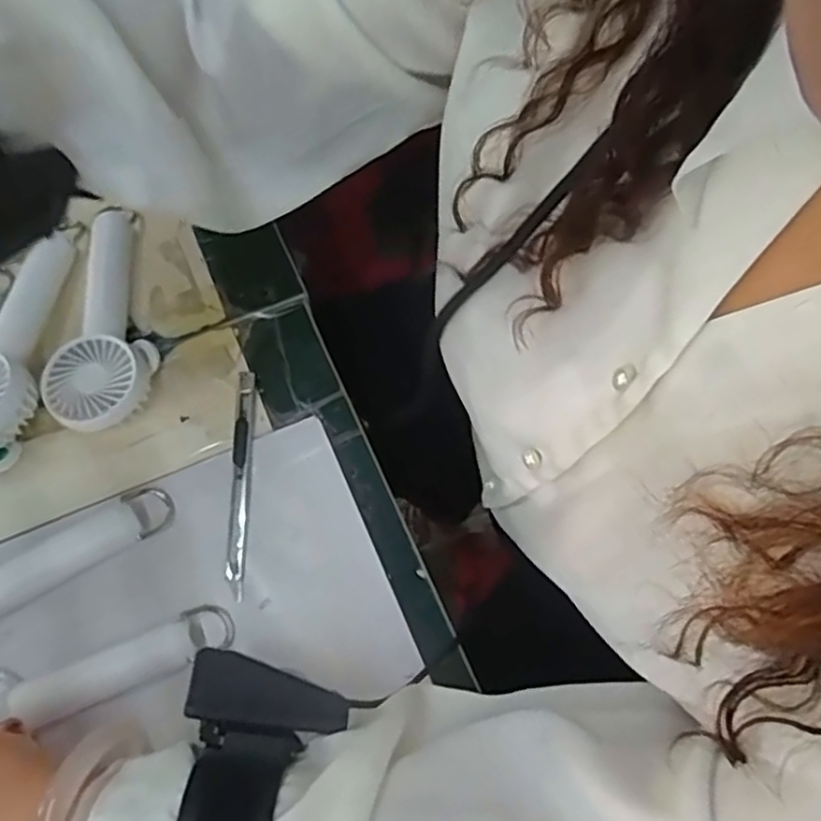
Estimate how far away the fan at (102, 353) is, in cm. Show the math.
Opposite edges: (131, 211), (60, 424)
Real size across the view: about 14.0 cm
Size in pixels = sqrt((131 - 60)^2 + (424 - 211)^2) = 225 px
Focal length: about 680 px
Depth = focal length * real size / size in pixels = 680 * 14.0 / 225 = 42.3 cm
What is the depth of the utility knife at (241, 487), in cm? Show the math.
Opposite edges: (248, 371), (232, 593)
Real size across the view: about 13.4 cm
Size in pixels = sqrt((248 - 232)^2 + (593 - 371)^2) = 223 px
Depth = focal length * real size / size in pixels = 680 * 13.4 / 223 = 40.9 cm
